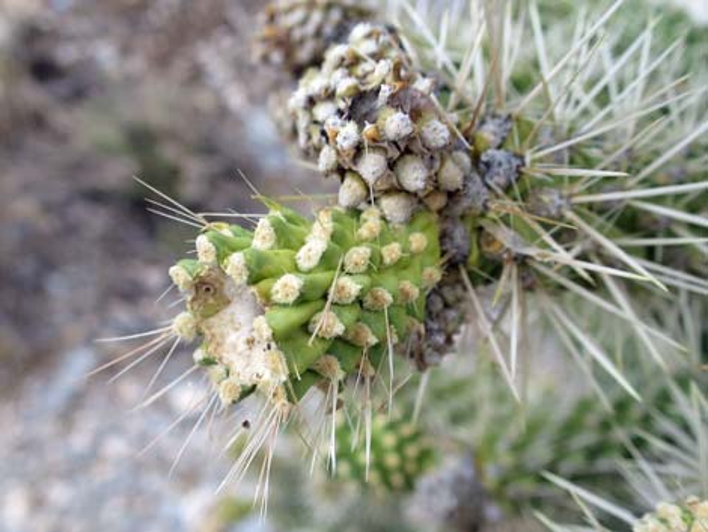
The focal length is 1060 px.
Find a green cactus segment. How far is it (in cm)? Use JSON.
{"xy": [306, 294], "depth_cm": 13.0}
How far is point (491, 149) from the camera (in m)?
0.16
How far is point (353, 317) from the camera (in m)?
0.13
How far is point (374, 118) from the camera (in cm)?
14.2
